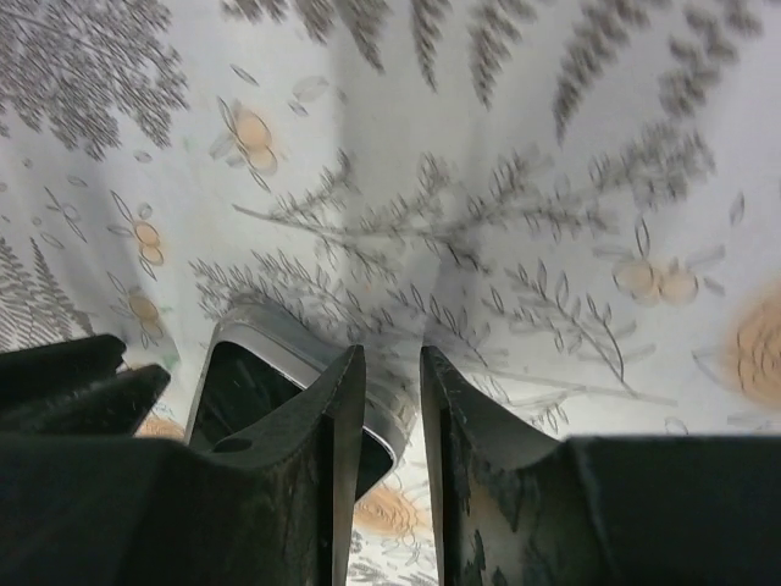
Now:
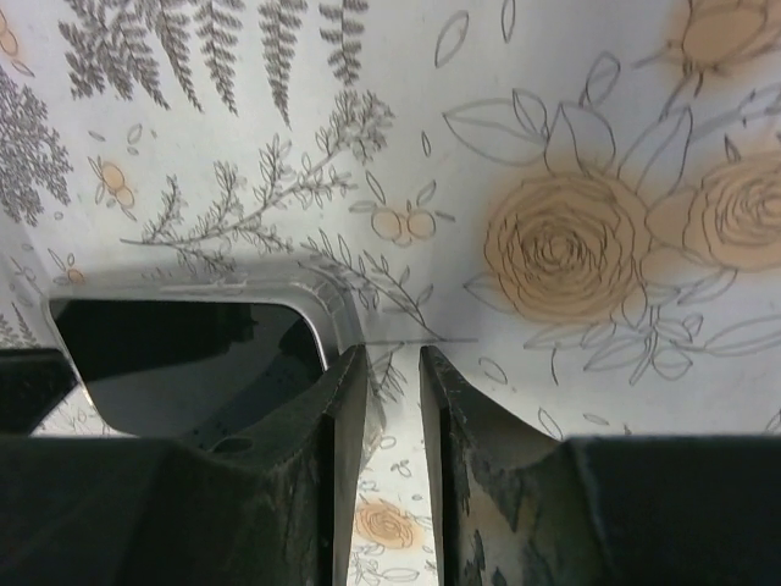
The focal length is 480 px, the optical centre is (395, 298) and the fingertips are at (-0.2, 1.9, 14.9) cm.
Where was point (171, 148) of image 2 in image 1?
[362, 120]
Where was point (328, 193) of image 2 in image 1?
[575, 229]
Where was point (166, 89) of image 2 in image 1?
[388, 47]
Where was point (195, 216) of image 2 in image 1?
[364, 206]
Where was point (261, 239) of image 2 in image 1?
[452, 254]
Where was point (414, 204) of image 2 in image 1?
[682, 265]
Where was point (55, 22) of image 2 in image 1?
out of view
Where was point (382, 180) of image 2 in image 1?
[656, 232]
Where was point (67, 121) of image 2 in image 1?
[202, 45]
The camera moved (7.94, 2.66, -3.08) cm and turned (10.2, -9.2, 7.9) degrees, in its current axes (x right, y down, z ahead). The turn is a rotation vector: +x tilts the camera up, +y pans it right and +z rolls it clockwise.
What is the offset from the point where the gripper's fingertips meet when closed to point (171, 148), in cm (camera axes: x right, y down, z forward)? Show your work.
In image 1: (362, 120)
Lens distortion: small
With the camera's turn undone = (362, 120) rotated by (-10.2, 9.2, -7.9) degrees = (422, 213)
Parallax in x = 422 - 171 = 251 px
Pixels from centre = 422 - 395 = 27 px
Depth = (focal length × move right - pixels from centre × move ahead) / parallax = (480 × 7.94 - 27 × (-3.08)) / 251 = (3811.2 - (-83.16)) / 251 = 3894.36 / 251 = 15.5 cm
Right of the camera = (x - centre x) × depth / focal length = (171 - 395) × 15.5 / 480 = -7.2 cm
Down from the camera = (y - centre y) × depth / focal length = (148 - 298) × 15.5 / 480 = -4.8 cm
Offset = (right, down, depth) - fingertips = (-7.2, -4.8, 15.5) - (-0.2, 1.9, 14.9) = (-7.0, -6.7, 0.6) cm
Between the fingers? no
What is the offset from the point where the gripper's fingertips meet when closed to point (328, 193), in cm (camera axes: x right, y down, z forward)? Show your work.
In image 1: (575, 229)
Lens distortion: small
With the camera's turn undone = (575, 229) rotated by (-10.2, 9.2, -7.9) degrees = (659, 282)
Parallax in x = 659 - 328 = 331 px
Pixels from centre = 659 - 395 = 264 px
Depth = (focal length × move right - pixels from centre × move ahead) / parallax = (480 × 7.94 - 264 × (-3.08)) / 331 = (3811.2 - (-813.12)) / 331 = 4624.32 / 331 = 14.0 cm
Right of the camera = (x - centre x) × depth / focal length = (328 - 395) × 14.0 / 480 = -2.0 cm
Down from the camera = (y - centre y) × depth / focal length = (193 - 298) × 14.0 / 480 = -3.1 cm
Offset = (right, down, depth) - fingertips = (-2.0, -3.1, 14.0) - (-0.2, 1.9, 14.9) = (-1.8, -5.0, -0.9) cm
Between the fingers? no
